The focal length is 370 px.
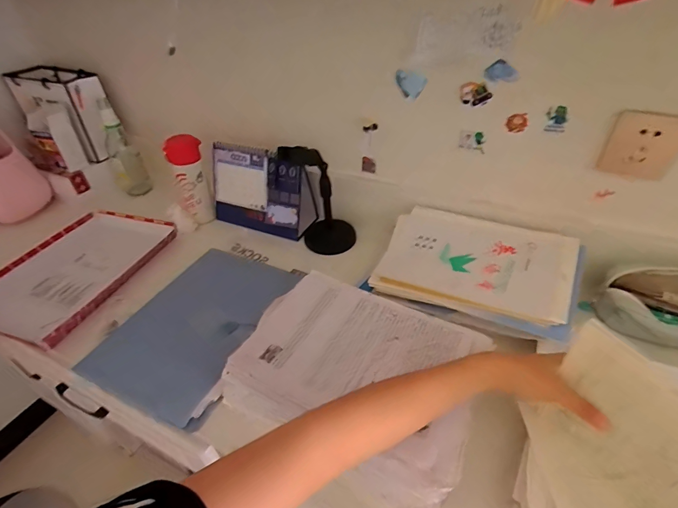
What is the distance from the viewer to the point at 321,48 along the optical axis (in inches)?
33.46

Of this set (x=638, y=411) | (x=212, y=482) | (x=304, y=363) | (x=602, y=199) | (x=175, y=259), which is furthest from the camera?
(x=175, y=259)

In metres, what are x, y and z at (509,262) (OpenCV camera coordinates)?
(0.271, 0.014, 0.595)

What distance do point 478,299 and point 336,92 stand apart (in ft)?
2.48

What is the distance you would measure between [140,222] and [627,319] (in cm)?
93.6

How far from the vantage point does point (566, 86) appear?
1.745ft

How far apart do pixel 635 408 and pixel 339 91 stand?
0.98 metres

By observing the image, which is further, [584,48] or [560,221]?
[560,221]

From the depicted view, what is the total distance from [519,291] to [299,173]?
0.45 meters

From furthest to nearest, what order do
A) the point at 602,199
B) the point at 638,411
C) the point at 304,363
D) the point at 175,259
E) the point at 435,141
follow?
the point at 175,259
the point at 435,141
the point at 602,199
the point at 304,363
the point at 638,411

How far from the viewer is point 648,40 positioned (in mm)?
465

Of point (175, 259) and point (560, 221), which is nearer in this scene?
point (560, 221)

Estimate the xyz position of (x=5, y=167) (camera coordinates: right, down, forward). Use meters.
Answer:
(-0.770, -0.200, 0.860)

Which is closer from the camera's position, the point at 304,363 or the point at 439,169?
the point at 304,363

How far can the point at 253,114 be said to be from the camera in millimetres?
1074

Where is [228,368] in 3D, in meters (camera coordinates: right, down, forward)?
(-0.144, 0.149, 0.487)

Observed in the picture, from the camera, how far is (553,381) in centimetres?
38.2

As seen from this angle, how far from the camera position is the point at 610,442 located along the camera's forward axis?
36.9 cm

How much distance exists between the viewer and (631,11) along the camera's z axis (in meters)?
0.46

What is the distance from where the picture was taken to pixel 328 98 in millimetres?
1080

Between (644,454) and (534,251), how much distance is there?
12.81 inches

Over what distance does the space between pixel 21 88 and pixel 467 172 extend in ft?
3.52

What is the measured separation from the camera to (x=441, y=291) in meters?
0.59
